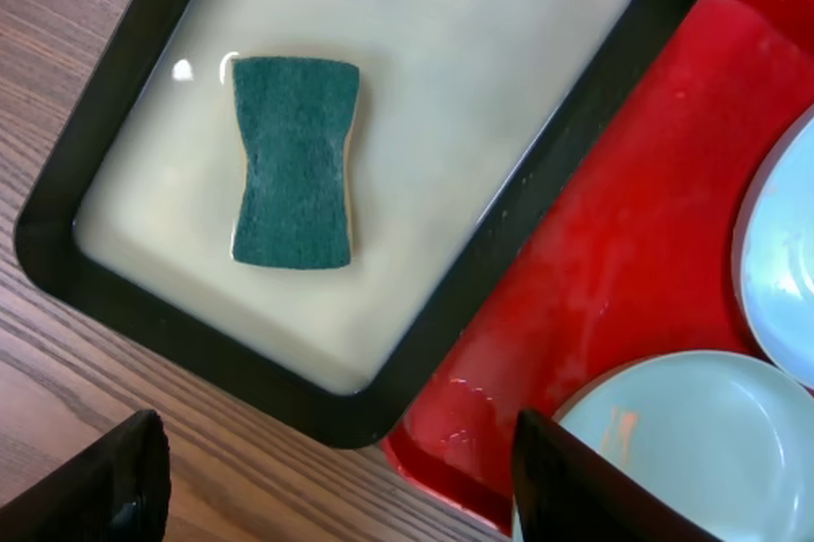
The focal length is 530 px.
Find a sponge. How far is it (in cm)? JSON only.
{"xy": [295, 91], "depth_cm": 21.8}
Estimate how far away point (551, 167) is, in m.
0.233
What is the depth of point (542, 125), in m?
0.252
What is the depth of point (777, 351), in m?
0.270
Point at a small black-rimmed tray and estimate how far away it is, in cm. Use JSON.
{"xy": [504, 47], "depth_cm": 24.4}
